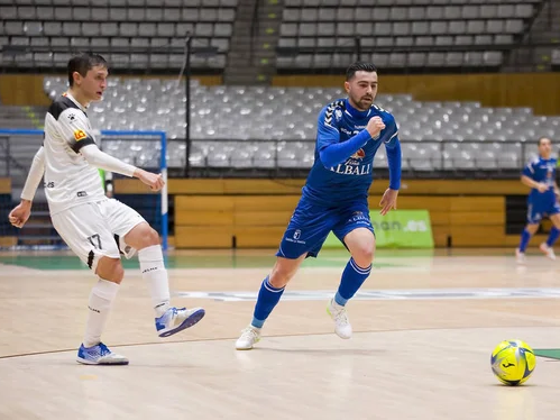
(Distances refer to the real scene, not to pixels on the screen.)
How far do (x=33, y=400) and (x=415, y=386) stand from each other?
6.59 feet

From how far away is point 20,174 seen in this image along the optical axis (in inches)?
858

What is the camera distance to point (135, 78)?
1040 inches

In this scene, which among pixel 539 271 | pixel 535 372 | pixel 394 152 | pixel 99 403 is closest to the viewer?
pixel 99 403

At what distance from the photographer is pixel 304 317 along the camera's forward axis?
31.3 feet

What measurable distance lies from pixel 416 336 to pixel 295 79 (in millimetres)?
20035

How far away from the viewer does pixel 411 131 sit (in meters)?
25.0

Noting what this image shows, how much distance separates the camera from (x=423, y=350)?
7.22m

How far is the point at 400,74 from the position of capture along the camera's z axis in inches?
1089

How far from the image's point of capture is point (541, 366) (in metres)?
6.46

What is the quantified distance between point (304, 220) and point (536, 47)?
70.7 feet

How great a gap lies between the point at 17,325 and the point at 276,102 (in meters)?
17.3

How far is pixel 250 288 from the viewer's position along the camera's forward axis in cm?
1279

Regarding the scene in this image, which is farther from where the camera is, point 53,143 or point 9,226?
point 9,226

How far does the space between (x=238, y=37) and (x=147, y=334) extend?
2076 centimetres

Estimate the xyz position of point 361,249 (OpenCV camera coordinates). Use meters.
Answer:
(0.58, 0.28, 7.49)

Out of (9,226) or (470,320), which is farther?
(9,226)

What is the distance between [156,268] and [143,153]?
51.6 ft

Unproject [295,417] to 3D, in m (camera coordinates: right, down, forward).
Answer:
(0.07, 0.95, 4.89)

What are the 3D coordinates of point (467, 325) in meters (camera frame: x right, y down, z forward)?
(1.56, 0.96, 8.83)

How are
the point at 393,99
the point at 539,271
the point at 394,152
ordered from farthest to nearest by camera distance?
the point at 393,99, the point at 539,271, the point at 394,152

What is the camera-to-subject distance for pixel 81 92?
6.97 m

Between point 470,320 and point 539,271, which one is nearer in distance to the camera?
point 470,320
